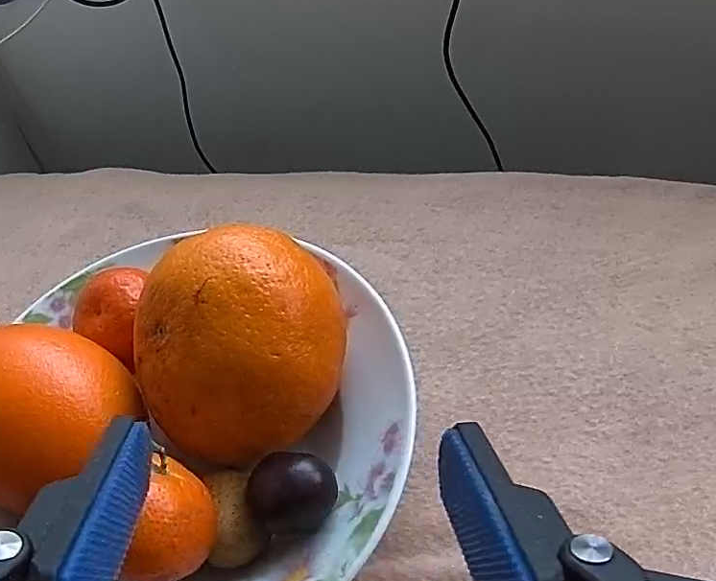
[request] Which is closer to where the photo was taken from, the spot at <20, 135> or the spot at <424, 318>?
[reply] The spot at <424, 318>.
[request] Which is closer to where the photo was taken from, the spot at <673, 383> or the spot at <193, 42>?
[reply] The spot at <673, 383>.
[request] Which is closer to where the photo was taken from, the spot at <632, 9> or the spot at <413, 110>?
[reply] The spot at <632, 9>.
[request] distance from the spot at <424, 318> to the spot at <20, 135>?
[reply] Roughly 56.6 cm.
[request] Distance from the spot at <673, 383> to the spot at <71, 29>?
[reply] Roughly 51.5 cm.
